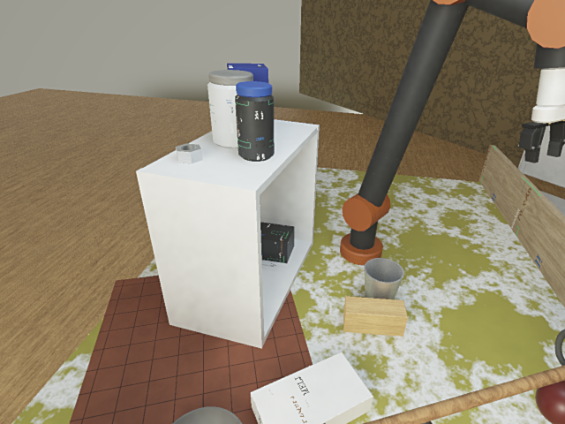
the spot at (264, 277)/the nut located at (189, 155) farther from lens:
The spot at (264, 277).
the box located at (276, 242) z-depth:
85.8 cm.
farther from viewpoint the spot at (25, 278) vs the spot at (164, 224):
The spot at (25, 278).
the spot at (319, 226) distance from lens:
105.8 cm.
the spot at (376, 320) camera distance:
68.0 cm.
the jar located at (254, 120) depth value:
57.5 cm.
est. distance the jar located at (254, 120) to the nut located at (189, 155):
12.1 cm.
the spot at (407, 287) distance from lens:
81.9 cm.
